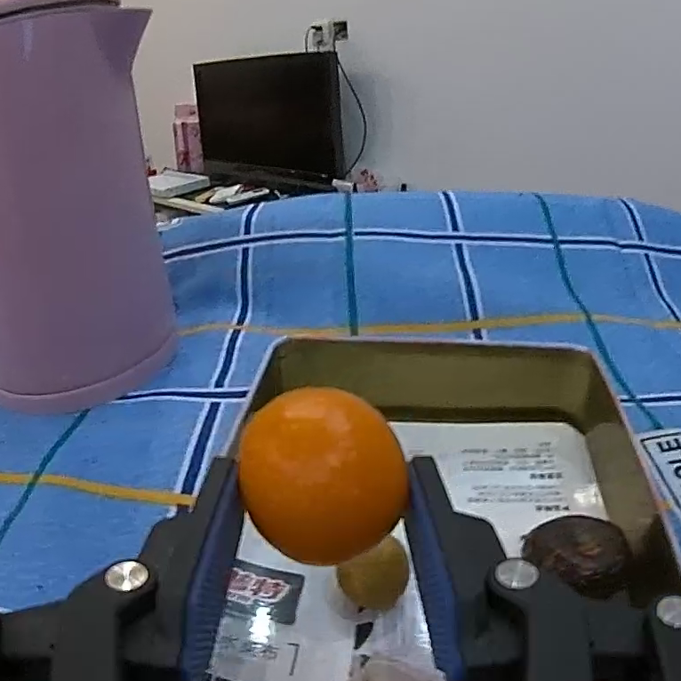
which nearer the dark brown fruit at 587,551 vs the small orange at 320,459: small orange
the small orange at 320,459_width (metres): 0.034
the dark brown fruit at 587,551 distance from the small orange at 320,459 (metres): 0.112
